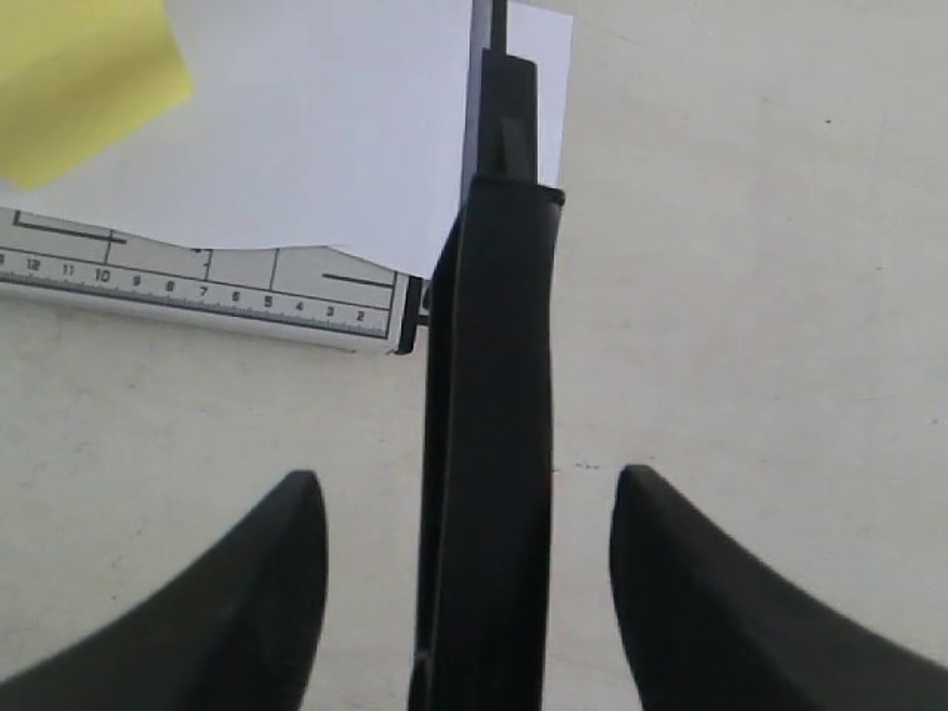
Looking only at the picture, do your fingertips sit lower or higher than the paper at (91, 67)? Lower.
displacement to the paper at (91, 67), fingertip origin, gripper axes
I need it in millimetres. 98 mm left, 69 mm up and 103 mm forward.
